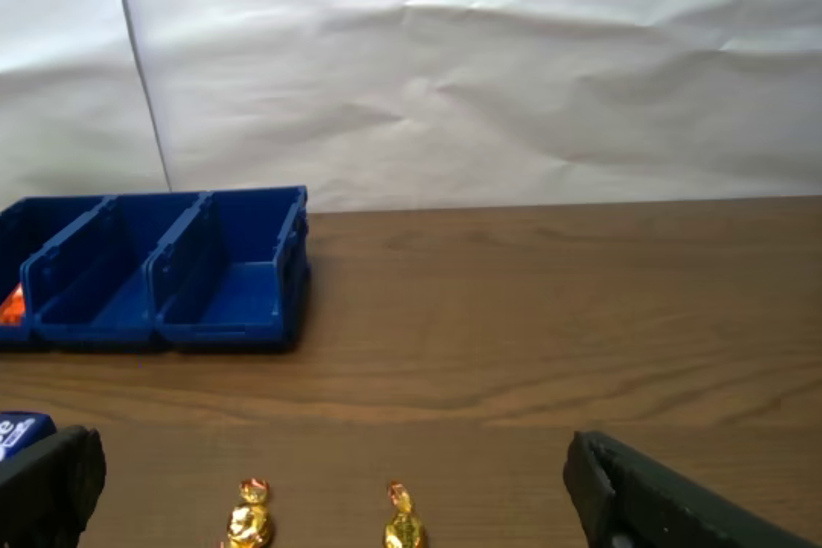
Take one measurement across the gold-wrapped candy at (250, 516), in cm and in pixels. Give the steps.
Real size ≈ 2.0 cm
Edge pixels: (233, 511), (269, 522)
Size in pixels = sqrt((269 - 233)^2 + (522 - 511)^2) = 38 px
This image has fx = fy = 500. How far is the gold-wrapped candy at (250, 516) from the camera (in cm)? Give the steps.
Distance = focal length * real size / size in pixels = 500 * 2.0 / 38 = 26.3 cm
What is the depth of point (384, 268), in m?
0.480
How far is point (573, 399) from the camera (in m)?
0.320
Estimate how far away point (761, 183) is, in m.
0.551
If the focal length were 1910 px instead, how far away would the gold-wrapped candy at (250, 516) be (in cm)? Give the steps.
Distance = focal length * real size / size in pixels = 1910 * 2.0 / 38 = 100.5 cm
